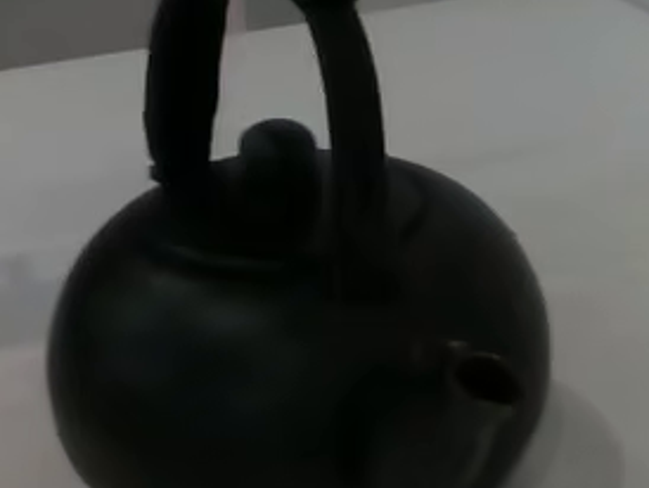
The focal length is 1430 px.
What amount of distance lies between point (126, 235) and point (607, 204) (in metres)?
0.232

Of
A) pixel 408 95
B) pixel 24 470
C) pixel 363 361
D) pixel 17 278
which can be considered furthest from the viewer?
pixel 408 95

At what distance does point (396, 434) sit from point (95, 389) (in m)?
0.078

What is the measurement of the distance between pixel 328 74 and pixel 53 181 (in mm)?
310

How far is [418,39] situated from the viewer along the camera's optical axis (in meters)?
0.731

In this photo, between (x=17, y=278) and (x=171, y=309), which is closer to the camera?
(x=171, y=309)

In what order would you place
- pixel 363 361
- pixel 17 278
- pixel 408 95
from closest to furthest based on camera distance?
1. pixel 363 361
2. pixel 17 278
3. pixel 408 95

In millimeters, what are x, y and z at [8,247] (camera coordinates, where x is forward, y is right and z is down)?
(557, -118, 1)

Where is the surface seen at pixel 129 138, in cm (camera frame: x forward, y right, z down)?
(64.3, -8.5, -4.6)

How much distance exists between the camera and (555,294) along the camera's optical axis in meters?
0.479

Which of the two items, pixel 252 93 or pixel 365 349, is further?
pixel 252 93

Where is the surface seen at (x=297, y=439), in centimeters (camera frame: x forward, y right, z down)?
(32.6, -0.6, 4.4)

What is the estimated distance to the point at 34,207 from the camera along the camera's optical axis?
587mm

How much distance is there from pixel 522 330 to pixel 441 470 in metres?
0.048

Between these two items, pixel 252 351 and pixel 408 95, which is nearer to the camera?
pixel 252 351

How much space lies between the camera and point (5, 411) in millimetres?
452

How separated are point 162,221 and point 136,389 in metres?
0.044

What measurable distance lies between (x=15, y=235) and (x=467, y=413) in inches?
12.62

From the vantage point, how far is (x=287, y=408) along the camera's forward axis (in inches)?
12.80

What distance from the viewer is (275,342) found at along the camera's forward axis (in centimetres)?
32.7

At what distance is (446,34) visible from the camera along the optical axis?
73.4 cm

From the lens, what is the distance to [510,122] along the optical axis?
62.1 cm

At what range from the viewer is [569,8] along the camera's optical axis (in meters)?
0.751
